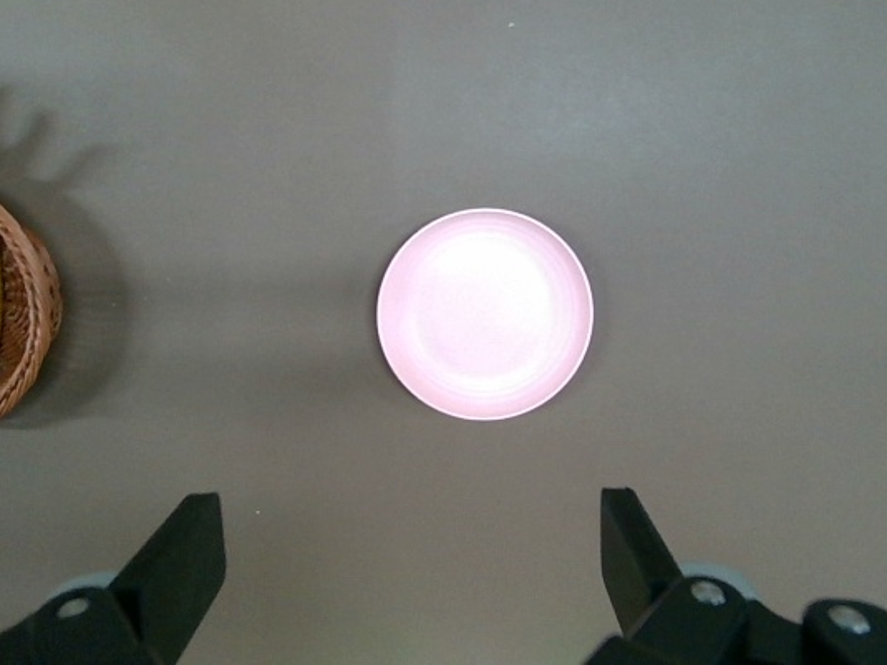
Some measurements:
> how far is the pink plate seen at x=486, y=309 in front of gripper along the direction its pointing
17.2 inches
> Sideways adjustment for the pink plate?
1.7 inches to the right
